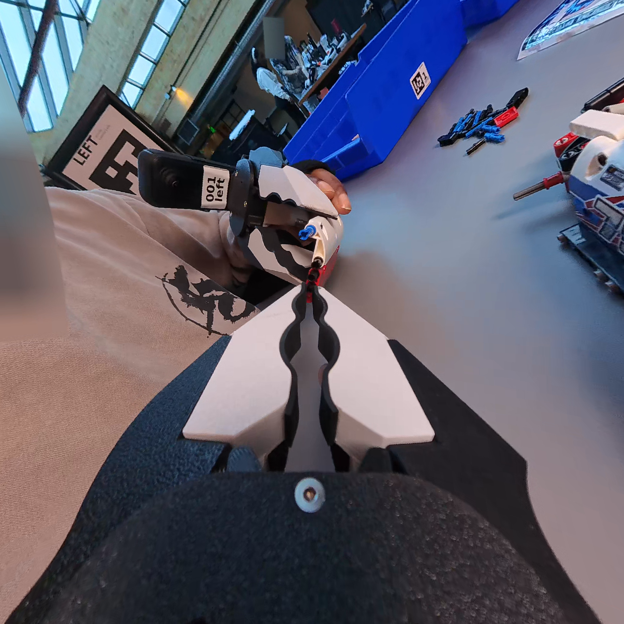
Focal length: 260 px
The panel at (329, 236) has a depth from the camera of 16.2 centimetres.
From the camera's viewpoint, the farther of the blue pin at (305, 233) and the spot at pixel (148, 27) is the spot at pixel (148, 27).
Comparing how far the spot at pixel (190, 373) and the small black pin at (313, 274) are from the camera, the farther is the small black pin at (313, 274).
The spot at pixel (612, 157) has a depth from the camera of 10.5 centimetres.
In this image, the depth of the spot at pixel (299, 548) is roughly 4.3 centimetres.
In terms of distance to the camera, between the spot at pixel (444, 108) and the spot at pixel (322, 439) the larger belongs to the spot at pixel (444, 108).
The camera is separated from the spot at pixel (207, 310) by 32.9 centimetres.
